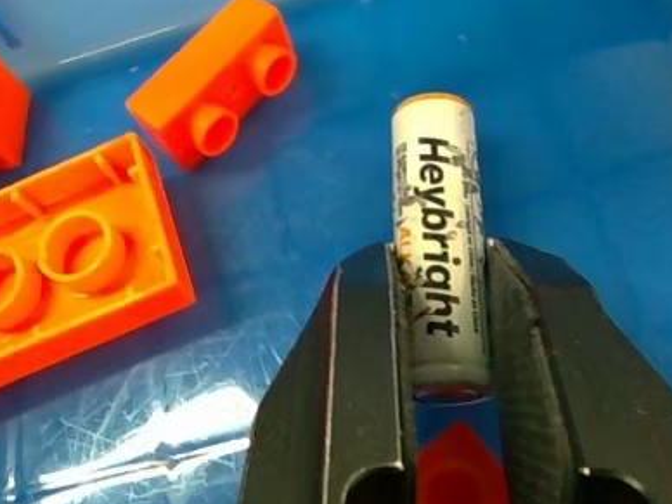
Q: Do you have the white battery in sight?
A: Yes.
